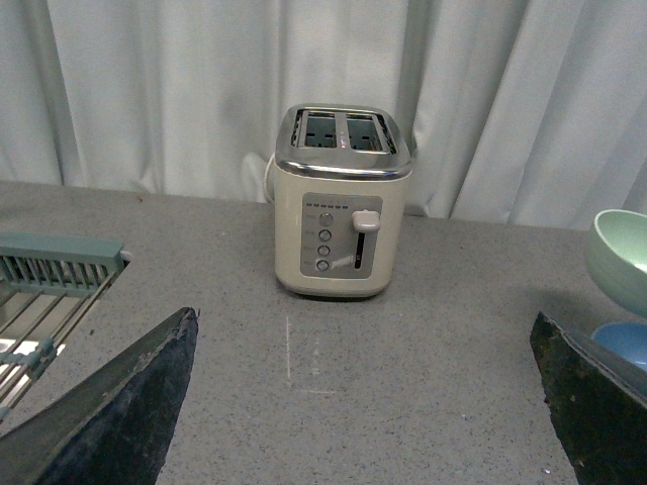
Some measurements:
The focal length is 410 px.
Input: From the fingertips, how far forward (along the gripper axis) is the green bowl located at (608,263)?
Output: 239 millimetres
Input: Based on this wrist cam shot, is the green bowl left of where the TCP is now? (Y/N)
Output: N
